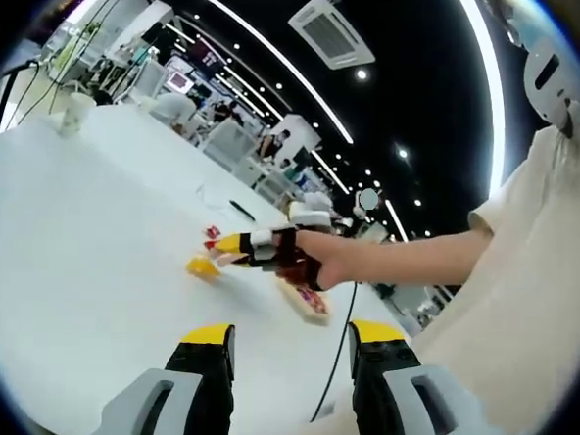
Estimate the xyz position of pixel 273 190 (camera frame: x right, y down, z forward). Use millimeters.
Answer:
(-263, -440, 3377)

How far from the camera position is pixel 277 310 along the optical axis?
1.341 ft

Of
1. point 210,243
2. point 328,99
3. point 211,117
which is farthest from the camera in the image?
point 211,117

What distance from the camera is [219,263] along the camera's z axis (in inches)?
13.16

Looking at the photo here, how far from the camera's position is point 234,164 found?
6.789ft

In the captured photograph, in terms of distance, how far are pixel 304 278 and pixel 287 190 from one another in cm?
327.5

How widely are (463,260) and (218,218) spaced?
0.562 m

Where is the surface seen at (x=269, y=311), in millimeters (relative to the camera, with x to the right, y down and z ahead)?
(-40, 185, 382)

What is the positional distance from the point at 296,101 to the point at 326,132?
1.216 metres

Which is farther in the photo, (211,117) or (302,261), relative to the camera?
(211,117)

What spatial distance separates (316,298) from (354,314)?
0.312m

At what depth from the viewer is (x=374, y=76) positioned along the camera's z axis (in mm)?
2488

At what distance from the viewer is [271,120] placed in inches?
217.48

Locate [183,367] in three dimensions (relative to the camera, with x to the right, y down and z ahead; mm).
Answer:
(-42, 58, 57)

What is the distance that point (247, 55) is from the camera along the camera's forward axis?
13.598 ft

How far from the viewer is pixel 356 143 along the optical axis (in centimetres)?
456.8

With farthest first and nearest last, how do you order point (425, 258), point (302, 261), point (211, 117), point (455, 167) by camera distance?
point (211, 117) > point (455, 167) > point (302, 261) > point (425, 258)

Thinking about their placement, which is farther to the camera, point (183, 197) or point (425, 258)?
point (183, 197)

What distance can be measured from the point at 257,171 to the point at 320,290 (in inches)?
114.06

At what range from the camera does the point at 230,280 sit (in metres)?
0.370

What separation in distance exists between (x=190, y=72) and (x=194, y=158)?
7.474 ft

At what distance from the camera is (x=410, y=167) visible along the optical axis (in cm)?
366.1

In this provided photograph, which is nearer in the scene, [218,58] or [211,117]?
[218,58]
